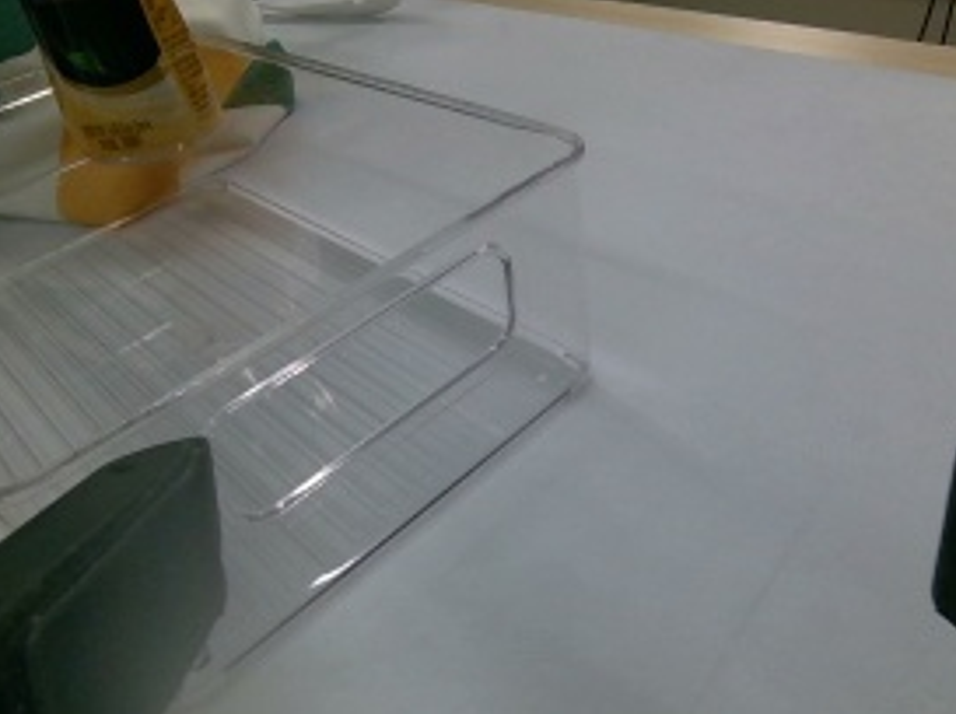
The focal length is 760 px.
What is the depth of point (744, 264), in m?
0.27
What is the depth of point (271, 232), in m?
0.34
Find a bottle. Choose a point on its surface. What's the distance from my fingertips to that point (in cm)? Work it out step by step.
Where the fingertips would meet: pixel (566, 460), depth ≈ 11.2 cm
Bottle: pixel (127, 78), depth ≈ 28.1 cm
Ahead = object depth − fingertip depth = 28.1 − 11.2 = 16.9 cm
Right of the fingertips ≈ -15.0 cm
Down from the fingertips ≈ -13.2 cm
Distance = √(ahead² + right² + down²) = √(16.9² + (-15.0)² + (-13.2)²) = 26.2 cm
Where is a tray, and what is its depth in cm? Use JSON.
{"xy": [323, 316], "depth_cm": 15.4}
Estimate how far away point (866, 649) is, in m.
0.17
